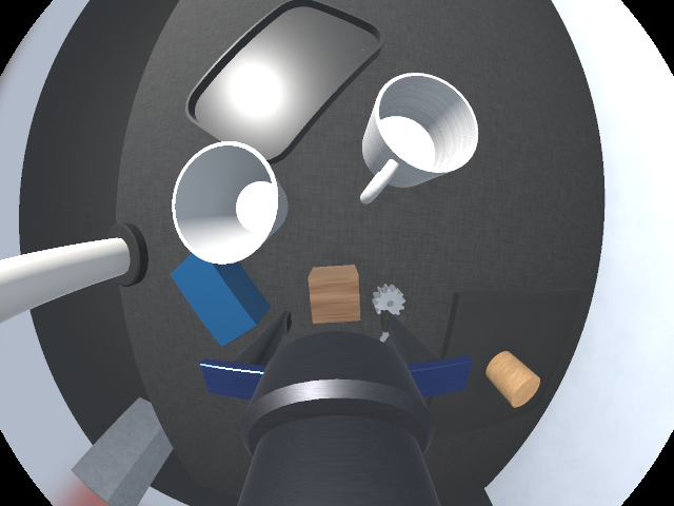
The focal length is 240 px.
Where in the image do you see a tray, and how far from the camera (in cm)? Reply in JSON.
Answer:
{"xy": [283, 76], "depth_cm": 21.7}

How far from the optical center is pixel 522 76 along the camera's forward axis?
0.210 metres

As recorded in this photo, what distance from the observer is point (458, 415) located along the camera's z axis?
285 mm

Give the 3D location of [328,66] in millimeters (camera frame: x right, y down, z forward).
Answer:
(-10, -215, 215)

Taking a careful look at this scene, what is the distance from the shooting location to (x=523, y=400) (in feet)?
0.662

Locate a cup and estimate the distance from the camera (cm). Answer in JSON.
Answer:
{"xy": [228, 202], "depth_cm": 22.1}

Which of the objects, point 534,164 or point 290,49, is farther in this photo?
point 534,164

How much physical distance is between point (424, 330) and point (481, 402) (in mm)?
200

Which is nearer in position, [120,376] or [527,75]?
[527,75]

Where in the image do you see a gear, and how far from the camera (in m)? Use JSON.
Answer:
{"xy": [387, 296], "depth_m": 0.236}

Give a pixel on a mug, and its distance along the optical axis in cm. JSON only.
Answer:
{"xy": [417, 133], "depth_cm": 22.7}

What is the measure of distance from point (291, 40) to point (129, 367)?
2.229 m

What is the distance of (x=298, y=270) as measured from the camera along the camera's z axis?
0.828ft

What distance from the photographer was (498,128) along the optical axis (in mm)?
226

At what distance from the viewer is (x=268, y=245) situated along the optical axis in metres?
0.248

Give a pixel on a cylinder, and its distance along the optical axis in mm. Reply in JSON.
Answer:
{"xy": [512, 378], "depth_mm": 216}

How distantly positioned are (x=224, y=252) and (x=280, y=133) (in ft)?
0.469

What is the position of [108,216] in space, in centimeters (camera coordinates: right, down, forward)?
(-152.0, -24.2, 104.2)

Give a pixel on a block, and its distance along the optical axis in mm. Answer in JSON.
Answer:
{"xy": [221, 296], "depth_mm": 202}

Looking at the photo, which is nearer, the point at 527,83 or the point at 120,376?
the point at 527,83

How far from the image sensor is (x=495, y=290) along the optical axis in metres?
0.257

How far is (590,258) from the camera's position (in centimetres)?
25.2

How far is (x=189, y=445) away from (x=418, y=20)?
0.848 metres
